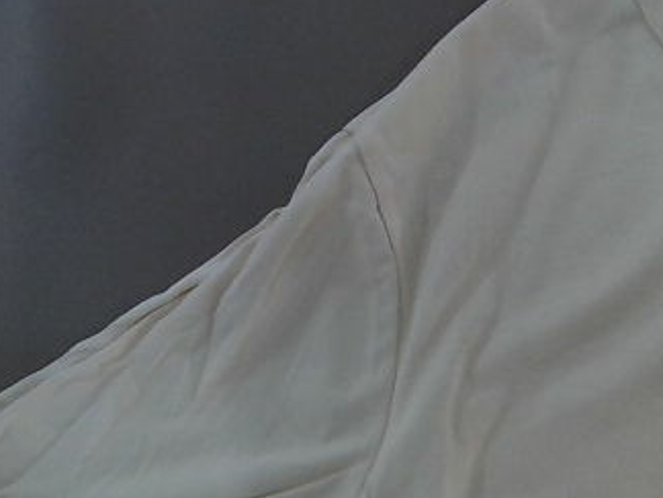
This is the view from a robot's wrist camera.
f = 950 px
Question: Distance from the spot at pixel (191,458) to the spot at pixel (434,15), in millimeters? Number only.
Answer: 194

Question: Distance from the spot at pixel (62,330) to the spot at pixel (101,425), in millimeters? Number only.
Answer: 48

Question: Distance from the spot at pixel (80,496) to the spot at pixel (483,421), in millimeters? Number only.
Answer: 156

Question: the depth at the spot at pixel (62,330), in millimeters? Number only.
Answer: 386

